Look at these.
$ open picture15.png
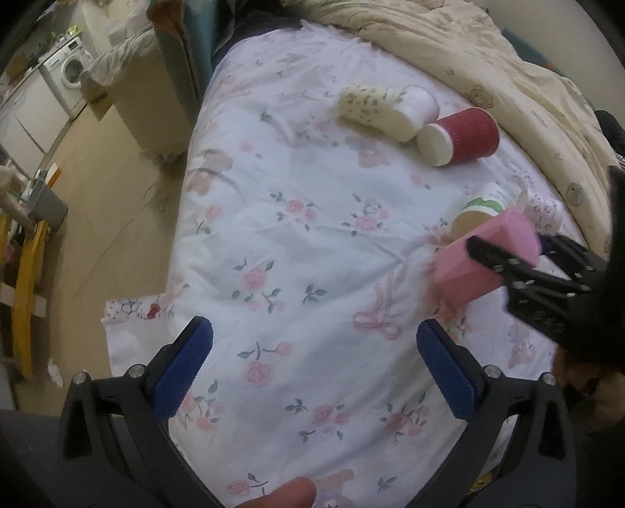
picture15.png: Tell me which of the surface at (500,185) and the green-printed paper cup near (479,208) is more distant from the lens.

The surface at (500,185)

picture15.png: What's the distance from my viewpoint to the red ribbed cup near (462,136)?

24.8 cm

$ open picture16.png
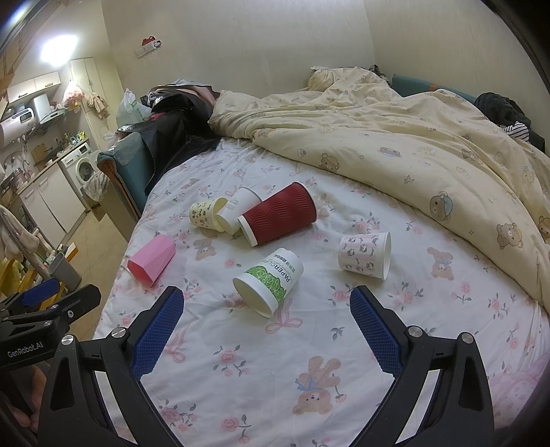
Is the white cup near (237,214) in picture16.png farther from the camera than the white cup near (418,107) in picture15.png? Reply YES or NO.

YES

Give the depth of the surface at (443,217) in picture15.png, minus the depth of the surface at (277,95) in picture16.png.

-87.3 cm

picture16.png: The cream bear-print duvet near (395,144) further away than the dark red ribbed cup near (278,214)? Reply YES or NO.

YES

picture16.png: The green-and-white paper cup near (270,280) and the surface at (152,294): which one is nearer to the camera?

The green-and-white paper cup near (270,280)

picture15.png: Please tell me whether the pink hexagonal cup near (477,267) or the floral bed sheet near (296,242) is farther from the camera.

The floral bed sheet

